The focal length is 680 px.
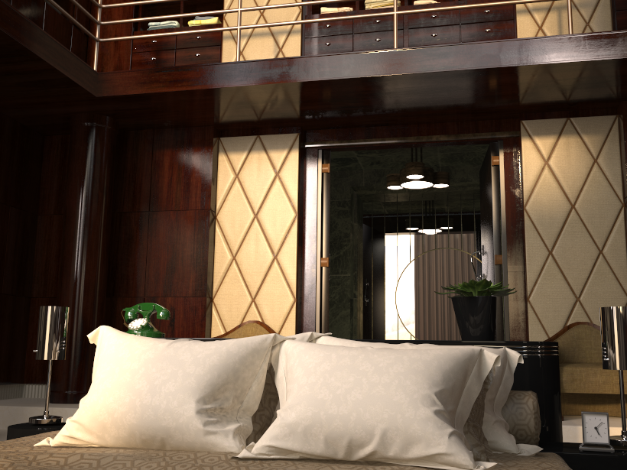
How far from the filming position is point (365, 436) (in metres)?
1.41

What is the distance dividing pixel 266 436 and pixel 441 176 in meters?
4.22

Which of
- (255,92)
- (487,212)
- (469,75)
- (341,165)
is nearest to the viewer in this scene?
(469,75)

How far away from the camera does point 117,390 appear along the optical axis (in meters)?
1.58

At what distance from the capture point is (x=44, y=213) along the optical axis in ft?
16.4

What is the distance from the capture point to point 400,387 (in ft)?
4.73

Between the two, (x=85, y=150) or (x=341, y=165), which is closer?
(x=85, y=150)

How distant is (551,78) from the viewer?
12.9ft

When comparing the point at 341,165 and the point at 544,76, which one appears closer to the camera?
the point at 544,76

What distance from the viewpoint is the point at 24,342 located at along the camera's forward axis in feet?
15.8

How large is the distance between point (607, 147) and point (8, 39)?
3570 millimetres

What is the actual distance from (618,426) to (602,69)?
1927 millimetres

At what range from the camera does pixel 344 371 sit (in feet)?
4.92

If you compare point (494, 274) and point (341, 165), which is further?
point (341, 165)

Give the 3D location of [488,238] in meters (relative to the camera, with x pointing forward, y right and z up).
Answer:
(4.82, 1.24, -0.02)

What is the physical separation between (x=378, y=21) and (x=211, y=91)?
1.43 meters

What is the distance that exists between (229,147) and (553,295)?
2.42 meters

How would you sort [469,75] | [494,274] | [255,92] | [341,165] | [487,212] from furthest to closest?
1. [341,165]
2. [487,212]
3. [494,274]
4. [255,92]
5. [469,75]

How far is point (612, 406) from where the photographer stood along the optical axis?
12.9 ft

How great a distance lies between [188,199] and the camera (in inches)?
188

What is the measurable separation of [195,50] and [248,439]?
13.3 ft

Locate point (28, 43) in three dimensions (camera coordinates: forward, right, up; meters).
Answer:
(3.65, -1.53, 1.03)

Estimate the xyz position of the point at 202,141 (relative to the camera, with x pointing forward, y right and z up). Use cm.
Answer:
(482, -79, 67)
